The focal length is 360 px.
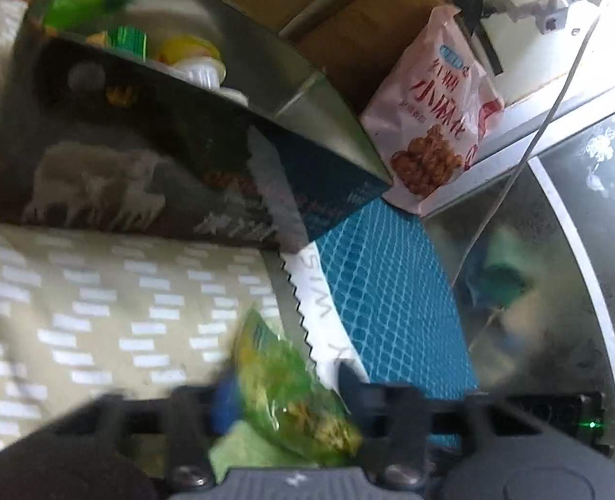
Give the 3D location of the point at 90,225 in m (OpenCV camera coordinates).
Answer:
(-0.086, -0.012, 0.123)

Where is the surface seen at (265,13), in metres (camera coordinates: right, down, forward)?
(-0.038, -0.229, 0.287)

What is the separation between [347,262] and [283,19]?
0.804 feet

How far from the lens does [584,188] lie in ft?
1.558

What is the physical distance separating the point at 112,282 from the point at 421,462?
12.4 centimetres

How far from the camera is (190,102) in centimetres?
9.7

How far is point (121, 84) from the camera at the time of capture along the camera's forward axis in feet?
0.263

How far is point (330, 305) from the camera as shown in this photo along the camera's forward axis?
23.9cm

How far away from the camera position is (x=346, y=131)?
0.228 m

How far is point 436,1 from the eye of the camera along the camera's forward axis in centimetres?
29.4

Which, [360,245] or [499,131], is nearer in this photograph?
[360,245]

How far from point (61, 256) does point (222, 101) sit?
8.2cm

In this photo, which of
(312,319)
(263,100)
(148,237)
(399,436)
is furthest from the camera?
(263,100)

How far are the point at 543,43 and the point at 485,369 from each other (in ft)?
1.846

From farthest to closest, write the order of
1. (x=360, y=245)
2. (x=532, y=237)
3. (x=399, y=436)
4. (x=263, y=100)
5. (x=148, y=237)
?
(x=532, y=237), (x=360, y=245), (x=263, y=100), (x=148, y=237), (x=399, y=436)

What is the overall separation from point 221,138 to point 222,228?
2.42 inches

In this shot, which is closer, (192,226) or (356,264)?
(192,226)

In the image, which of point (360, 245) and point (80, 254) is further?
point (360, 245)

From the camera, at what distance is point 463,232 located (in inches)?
24.37

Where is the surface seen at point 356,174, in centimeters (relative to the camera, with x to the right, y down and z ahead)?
(2.4, -3.7, 17.1)

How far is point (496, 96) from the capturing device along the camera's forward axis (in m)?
0.410

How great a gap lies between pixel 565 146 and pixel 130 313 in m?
0.686

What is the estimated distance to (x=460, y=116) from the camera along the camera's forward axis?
0.362m
